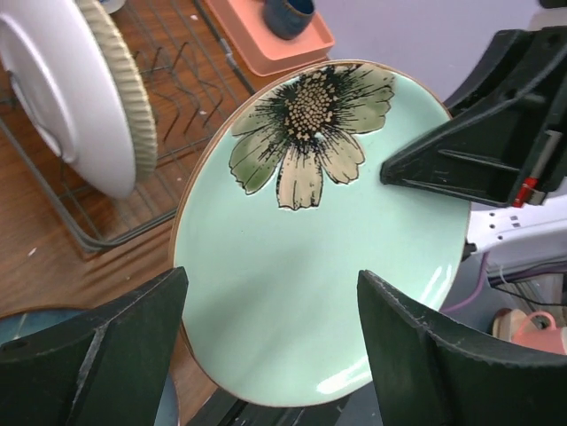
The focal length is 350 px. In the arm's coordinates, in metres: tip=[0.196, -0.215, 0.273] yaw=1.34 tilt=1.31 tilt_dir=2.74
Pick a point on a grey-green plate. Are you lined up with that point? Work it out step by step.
Grey-green plate: at (288, 210)
Where the gripper would land, going straight down: (241, 284)
Error right in the image ≈ 0.019 m
Error up in the image ≈ 0.039 m
Image right, in the arm's axes = (cos(yaw), sin(yaw)) = (cos(1.34), sin(1.34)) = (0.229, 0.973)
Image up, in the arm's axes = (-sin(yaw), cos(yaw)) = (-0.973, 0.229)
Move = error right × image right + error up × image up = 0.019 × (0.229, 0.973) + 0.039 × (-0.973, 0.229) = (-0.034, 0.027) m
Target = tip + move = (0.196, -0.215) + (-0.034, 0.027) = (0.162, -0.188) m
Length of the move = √((-0.034)² + 0.027²) = 0.043 m
Lined up (within 0.02 m)? 0.043 ≥ 0.02, so no
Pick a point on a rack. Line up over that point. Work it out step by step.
Rack: at (196, 82)
Where the gripper would land, going straight down: (241, 284)
Error right in the image ≈ 0.024 m, after correcting for the viewing angle (in raw pixels, the point is left of the landing spot)
Error up in the image ≈ 0.347 m
Image right, in the arm's axes = (cos(yaw), sin(yaw)) = (cos(1.34), sin(1.34)) = (0.229, 0.973)
Image up, in the arm's axes = (-sin(yaw), cos(yaw)) = (-0.973, 0.229)
Move = error right × image right + error up × image up = 0.024 × (0.229, 0.973) + 0.347 × (-0.973, 0.229) = (-0.332, 0.103) m
Target = tip + move = (0.196, -0.215) + (-0.332, 0.103) = (-0.136, -0.112) m
Length of the move = √((-0.332)² + 0.103²) = 0.348 m
Lined up before moving (within 0.02 m)? 0.348 ≥ 0.02, so no
